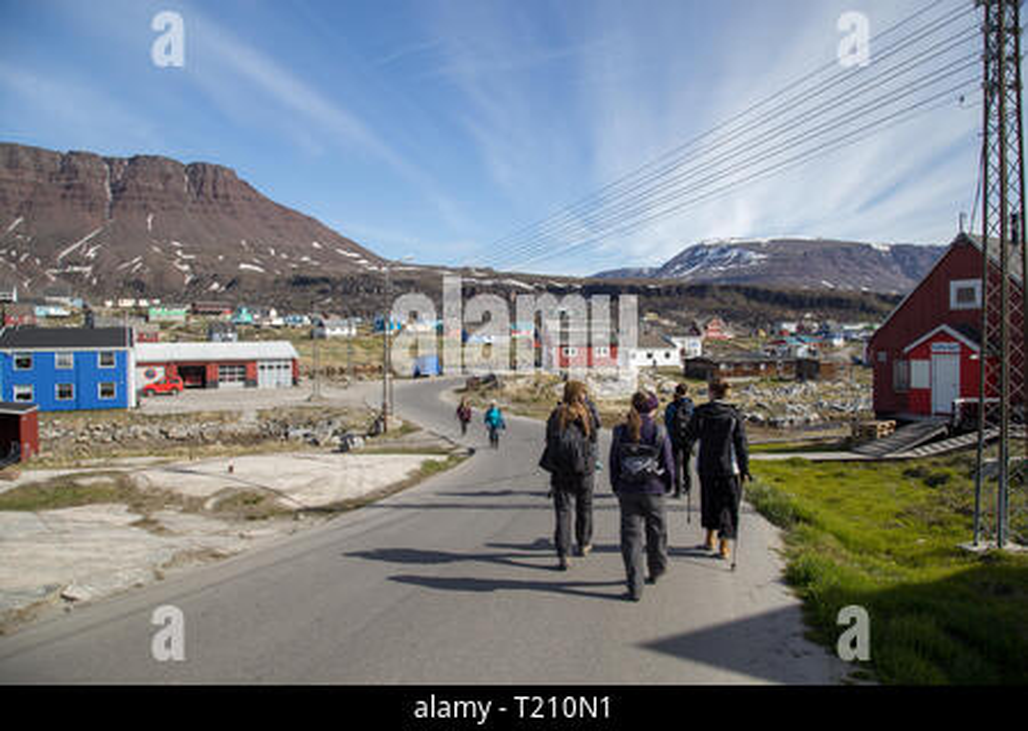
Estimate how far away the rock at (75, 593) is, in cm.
604.3
